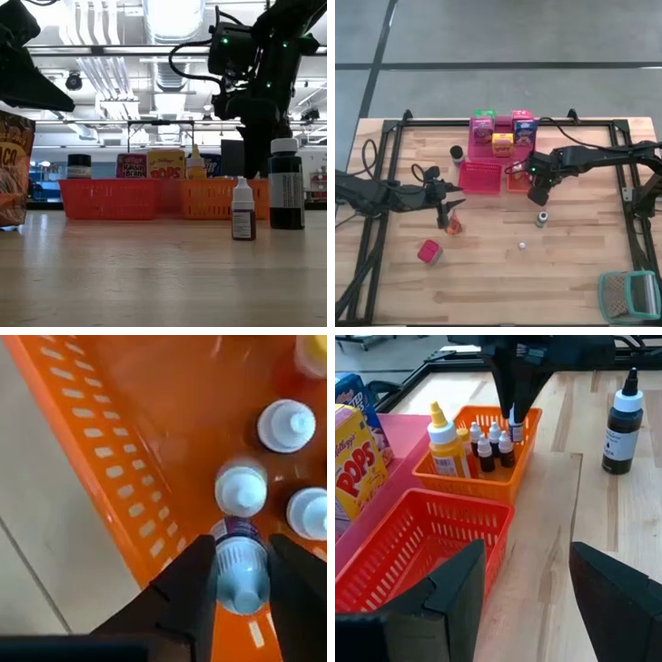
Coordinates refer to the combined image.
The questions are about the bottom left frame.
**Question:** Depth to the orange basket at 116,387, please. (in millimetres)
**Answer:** 165 mm

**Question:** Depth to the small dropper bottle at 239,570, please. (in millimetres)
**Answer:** 97 mm

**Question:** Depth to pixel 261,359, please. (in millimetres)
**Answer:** 159 mm

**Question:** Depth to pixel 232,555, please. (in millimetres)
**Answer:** 103 mm

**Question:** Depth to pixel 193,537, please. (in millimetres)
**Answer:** 168 mm

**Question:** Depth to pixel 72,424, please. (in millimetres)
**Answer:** 117 mm

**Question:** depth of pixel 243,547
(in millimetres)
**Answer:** 105 mm

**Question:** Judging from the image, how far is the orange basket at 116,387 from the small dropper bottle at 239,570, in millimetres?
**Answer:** 101 mm

